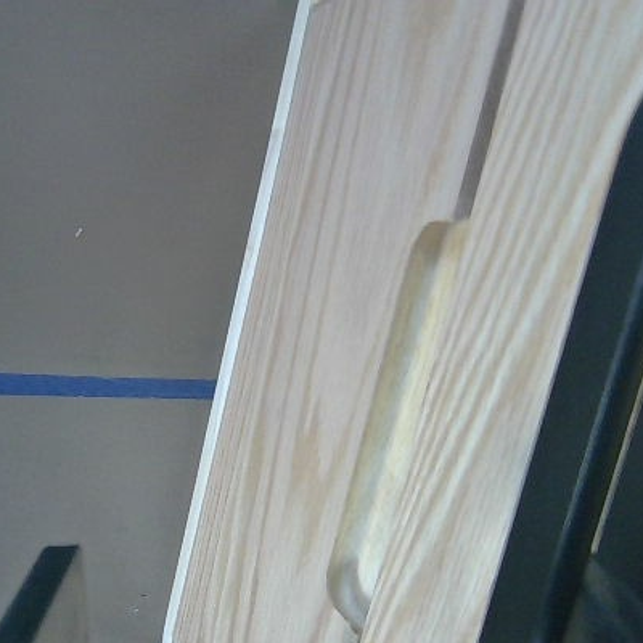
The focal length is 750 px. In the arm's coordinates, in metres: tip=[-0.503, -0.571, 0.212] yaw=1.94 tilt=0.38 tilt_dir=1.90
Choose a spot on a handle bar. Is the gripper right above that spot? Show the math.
Handle bar: pixel (595, 417)
Where the gripper would land: (120, 375)
Offset right in the picture ~ 0.029 m
Offset up in the picture ~ 0.040 m, ignoring height (the point only appears below the landing spot because of the viewpoint)
Picture right, in the arm's axes = (cos(yaw), sin(yaw)) = (cos(1.94), sin(1.94)) = (-0.361, 0.933)
Picture up, in the arm's axes = (-sin(yaw), cos(yaw)) = (-0.933, -0.361)
Move = offset right * picture right + offset up * picture up = 0.029 * (-0.361, 0.933) + 0.040 * (-0.933, -0.361) = (-0.048, 0.013) m
New position = tip + move = (-0.503, -0.571) + (-0.048, 0.013) = (-0.551, -0.558) m
Distance to move = sqrt((-0.048)**2 + 0.013**2) = 0.050 m
Lined up (within 0.02 m)? 0.050 >= 0.02, so no
